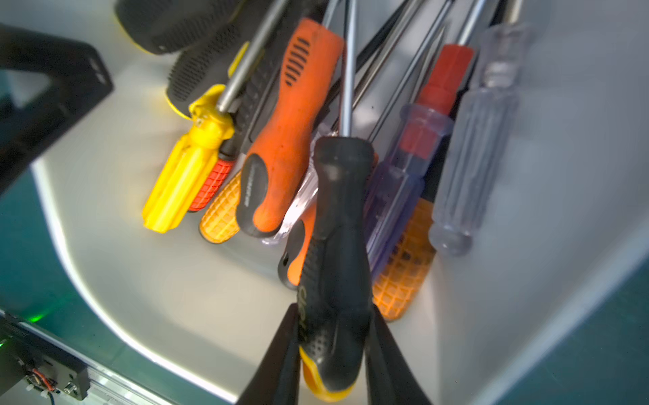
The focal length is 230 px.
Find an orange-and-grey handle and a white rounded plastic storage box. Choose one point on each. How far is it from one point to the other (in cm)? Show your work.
Orange-and-grey handle: pixel (281, 140), depth ~ 9.3 cm
White rounded plastic storage box: pixel (140, 280), depth ~ 11.6 cm
Gap in the image plane ~ 9.8 cm
Depth gap = 11.6 - 9.3 = 2.3 cm
Straight-line distance = sqrt(gap in the image plane**2 + depth gap**2) = sqrt(9.8**2 + 2.3**2) = 10.1 cm
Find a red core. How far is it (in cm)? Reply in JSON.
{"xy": [414, 151], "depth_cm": 9.2}
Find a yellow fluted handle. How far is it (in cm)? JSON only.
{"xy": [186, 168], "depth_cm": 11.1}
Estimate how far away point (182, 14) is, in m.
0.082
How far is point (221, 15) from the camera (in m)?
0.089
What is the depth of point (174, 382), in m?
0.246
